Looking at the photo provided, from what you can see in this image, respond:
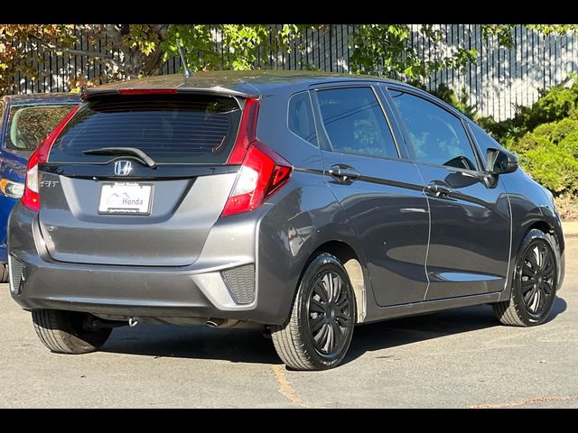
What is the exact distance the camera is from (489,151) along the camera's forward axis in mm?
8289

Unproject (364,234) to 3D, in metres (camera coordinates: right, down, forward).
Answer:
(0.44, 0.11, 6.91)

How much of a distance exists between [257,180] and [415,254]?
1.47 meters

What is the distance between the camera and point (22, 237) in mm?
6789

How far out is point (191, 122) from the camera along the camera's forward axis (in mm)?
6559

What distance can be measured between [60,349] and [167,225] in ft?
4.68

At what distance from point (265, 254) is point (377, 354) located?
1.53m

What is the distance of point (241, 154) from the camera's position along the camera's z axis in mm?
6328

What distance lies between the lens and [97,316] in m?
6.71

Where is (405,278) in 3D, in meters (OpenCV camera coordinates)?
(0.71, 0.38, 7.27)

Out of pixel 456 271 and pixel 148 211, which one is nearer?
pixel 148 211

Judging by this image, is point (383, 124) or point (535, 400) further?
point (383, 124)

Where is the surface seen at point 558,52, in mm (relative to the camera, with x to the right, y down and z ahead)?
(4983, -3030, 21984)

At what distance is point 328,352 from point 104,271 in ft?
4.45

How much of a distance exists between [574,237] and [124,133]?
9.88m

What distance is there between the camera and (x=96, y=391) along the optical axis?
6180 millimetres

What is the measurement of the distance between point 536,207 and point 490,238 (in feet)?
2.27

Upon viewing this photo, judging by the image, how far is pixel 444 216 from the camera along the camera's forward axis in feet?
24.9

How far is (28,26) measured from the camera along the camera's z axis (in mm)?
17984

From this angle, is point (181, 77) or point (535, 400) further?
point (181, 77)

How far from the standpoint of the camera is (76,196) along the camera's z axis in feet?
21.7
